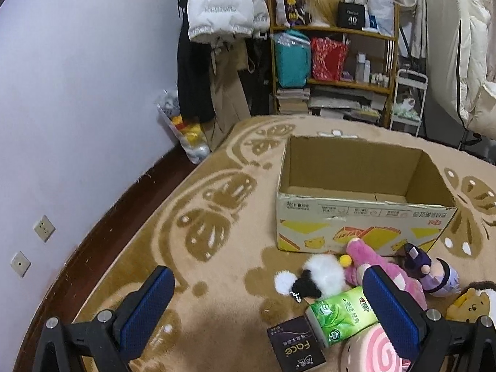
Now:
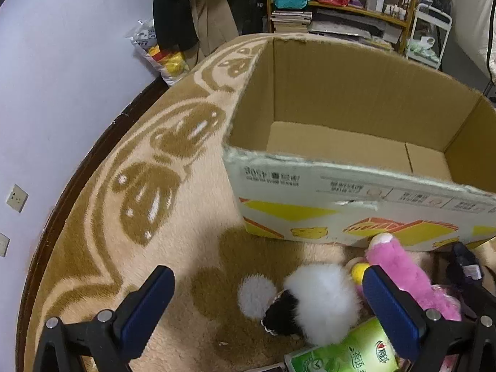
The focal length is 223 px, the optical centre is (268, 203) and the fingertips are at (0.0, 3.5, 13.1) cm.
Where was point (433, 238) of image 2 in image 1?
[389, 242]
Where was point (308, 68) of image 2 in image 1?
[310, 154]
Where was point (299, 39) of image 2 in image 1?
[304, 135]
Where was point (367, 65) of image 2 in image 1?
[346, 148]
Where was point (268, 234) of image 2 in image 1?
[290, 248]
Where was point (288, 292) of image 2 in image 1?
[305, 270]
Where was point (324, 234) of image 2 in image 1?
[323, 244]
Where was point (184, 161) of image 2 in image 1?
[230, 211]
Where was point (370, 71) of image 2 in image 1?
[346, 153]
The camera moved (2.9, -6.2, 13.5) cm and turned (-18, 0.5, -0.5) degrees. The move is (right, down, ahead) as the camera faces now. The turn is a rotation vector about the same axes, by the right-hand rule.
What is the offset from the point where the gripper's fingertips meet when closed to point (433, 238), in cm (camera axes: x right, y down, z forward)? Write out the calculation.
In image 1: (389, 242)
Lens distortion: significant, but it mostly cancels in the depth
With the camera's turn undone = (389, 242) rotated by (18, -0.5, 0.5) degrees = (386, 172)
Shift in y = 172 - 238 = -66 px
Pixels from centre = 172 - 203 = -31 px
Depth = (focal length * move down - pixels from centre * move ahead) / shift = (223 * (-6.2) - (-31) * 13.5) / (-66) = (-1382.6 - (-418.5)) / (-66) = -964.1 / (-66) = 14.6 cm
Right of the camera ~ 13.6 cm
Down from the camera ~ 2.9 cm
From the fingertips = (right, down, depth) - fingertips = (13.6, 2.9, 14.6) - (0.0, 3.5, 13.1) = (13.6, -0.6, 1.5) cm
Would closing now pinch that exact spot? no
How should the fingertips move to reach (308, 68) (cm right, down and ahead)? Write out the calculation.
In image 1: (310, 154)
Lens distortion: too large to triangulate
Depth by eye ~ 18.1 cm
Right of the camera ~ 3.8 cm
Down from the camera ~ -12.7 cm
From the fingertips = (right, down, depth) - fingertips = (3.8, -12.7, 18.1) - (0.0, 3.5, 13.1) = (3.8, -16.2, 5.0) cm
Would closing now pinch that exact spot? no
